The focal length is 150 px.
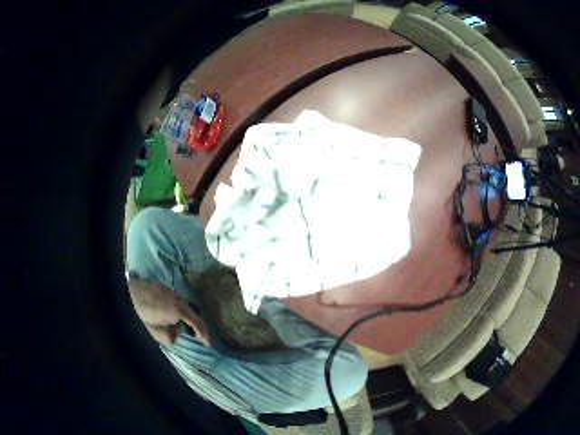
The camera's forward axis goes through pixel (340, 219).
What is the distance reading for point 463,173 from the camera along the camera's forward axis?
0.24m

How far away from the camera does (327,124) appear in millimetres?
200

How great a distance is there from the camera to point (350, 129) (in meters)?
0.20

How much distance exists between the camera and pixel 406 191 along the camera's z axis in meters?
0.22

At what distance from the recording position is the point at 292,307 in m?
0.22

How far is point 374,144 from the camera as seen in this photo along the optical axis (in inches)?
8.26
